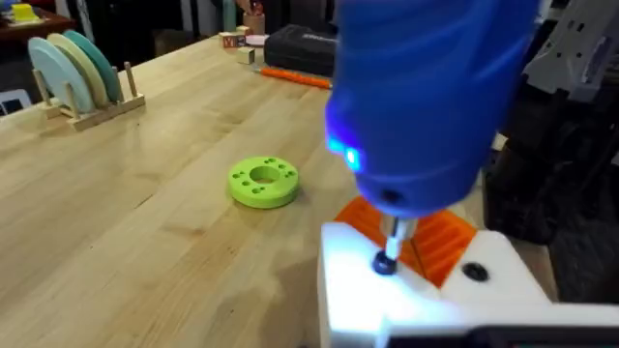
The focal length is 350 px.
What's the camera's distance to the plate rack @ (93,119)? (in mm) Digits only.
536
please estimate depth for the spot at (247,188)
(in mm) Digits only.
414
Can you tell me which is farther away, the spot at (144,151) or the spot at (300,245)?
spot at (144,151)
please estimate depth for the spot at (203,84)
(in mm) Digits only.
702
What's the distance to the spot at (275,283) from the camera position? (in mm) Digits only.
335
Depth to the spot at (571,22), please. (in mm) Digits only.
329
